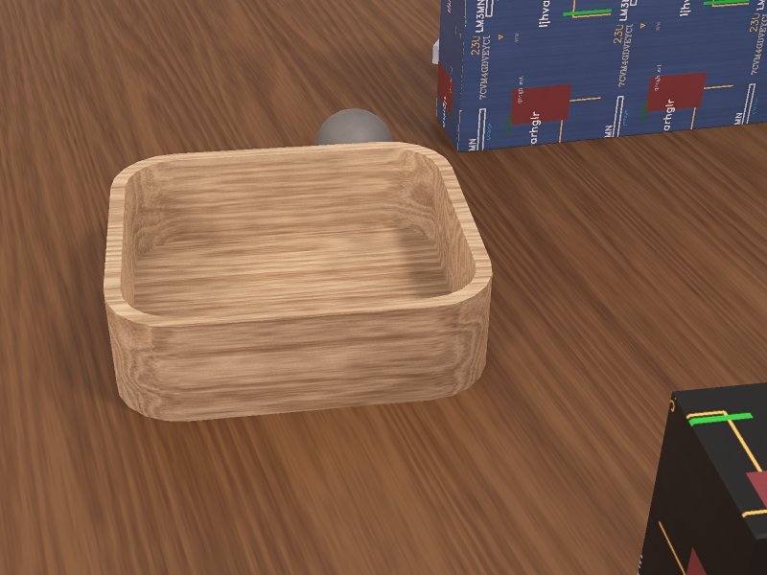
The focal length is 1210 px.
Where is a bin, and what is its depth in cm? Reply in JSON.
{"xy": [293, 259], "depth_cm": 70.7}
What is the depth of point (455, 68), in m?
0.81
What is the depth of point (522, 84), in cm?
80.7
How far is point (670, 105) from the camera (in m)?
0.84
